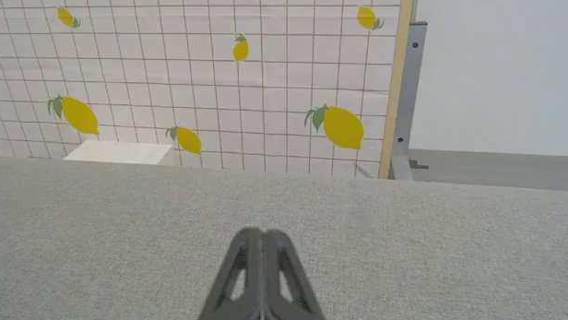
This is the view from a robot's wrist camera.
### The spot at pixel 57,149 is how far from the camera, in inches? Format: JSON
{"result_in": 41.8}

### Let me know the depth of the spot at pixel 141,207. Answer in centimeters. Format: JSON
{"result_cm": 38.2}

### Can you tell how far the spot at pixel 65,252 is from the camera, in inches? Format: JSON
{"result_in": 12.7}

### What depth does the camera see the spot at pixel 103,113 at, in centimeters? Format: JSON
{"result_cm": 100.2}

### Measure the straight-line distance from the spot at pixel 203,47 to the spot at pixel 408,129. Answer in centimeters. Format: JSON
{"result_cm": 49.5}

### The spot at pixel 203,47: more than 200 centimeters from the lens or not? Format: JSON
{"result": false}

